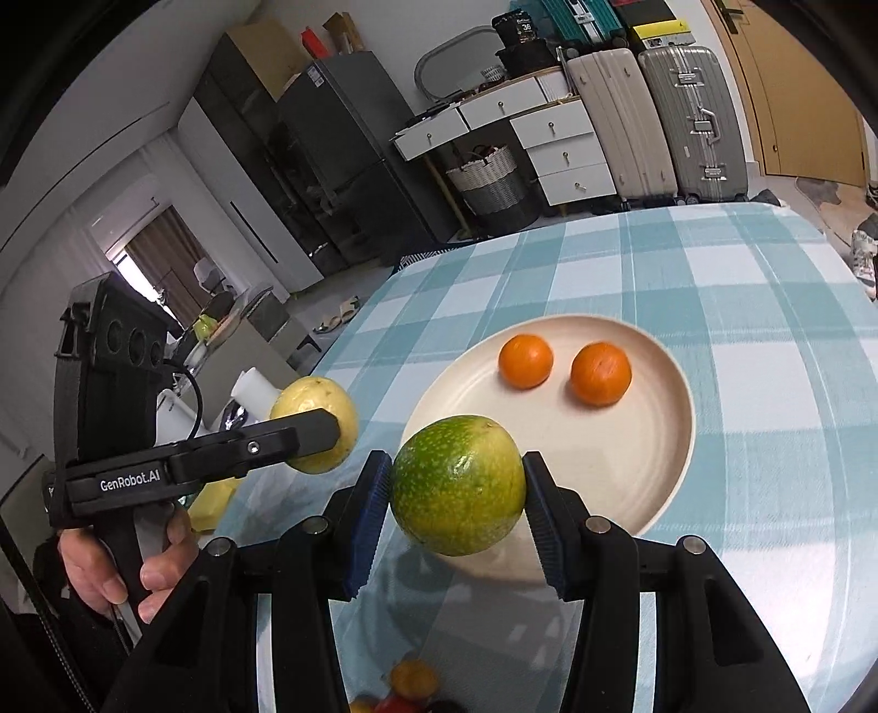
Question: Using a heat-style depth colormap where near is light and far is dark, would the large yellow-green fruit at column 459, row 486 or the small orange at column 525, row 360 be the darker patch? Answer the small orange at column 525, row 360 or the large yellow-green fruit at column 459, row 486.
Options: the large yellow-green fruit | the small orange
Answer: the small orange

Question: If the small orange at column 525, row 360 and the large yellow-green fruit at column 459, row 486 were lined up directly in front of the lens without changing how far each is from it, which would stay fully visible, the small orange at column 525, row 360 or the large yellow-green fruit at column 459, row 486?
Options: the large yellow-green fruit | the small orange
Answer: the large yellow-green fruit

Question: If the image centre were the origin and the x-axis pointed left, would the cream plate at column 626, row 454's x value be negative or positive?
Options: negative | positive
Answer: negative

